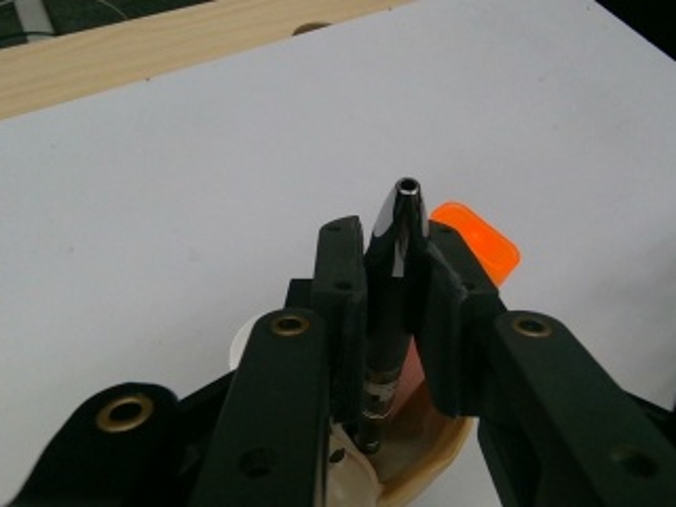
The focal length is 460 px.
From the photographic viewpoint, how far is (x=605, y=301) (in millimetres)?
254

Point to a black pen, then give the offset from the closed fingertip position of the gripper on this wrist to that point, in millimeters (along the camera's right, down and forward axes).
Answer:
[391,286], offset (-2, 5, -14)

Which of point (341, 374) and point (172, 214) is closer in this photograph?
point (341, 374)

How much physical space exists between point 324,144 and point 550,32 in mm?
237

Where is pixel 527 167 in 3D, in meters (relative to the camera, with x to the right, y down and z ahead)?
(0.126, -0.057, 0.299)

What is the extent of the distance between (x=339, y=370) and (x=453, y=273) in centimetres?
2.8

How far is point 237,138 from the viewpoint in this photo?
0.955 feet

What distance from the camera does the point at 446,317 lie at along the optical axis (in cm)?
8.4

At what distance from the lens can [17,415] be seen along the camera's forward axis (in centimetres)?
20.2

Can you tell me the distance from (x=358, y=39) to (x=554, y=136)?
0.537ft

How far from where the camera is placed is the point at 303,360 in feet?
0.22

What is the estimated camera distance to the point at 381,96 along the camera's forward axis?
0.32 meters

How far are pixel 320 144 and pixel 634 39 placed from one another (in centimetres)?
30.8

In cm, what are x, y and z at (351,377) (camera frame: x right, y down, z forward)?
(0.3, 2.2, 8.2)

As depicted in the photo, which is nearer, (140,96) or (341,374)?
(341,374)

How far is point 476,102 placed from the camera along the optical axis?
327 millimetres

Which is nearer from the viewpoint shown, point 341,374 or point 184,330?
point 341,374

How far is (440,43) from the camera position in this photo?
1.174ft
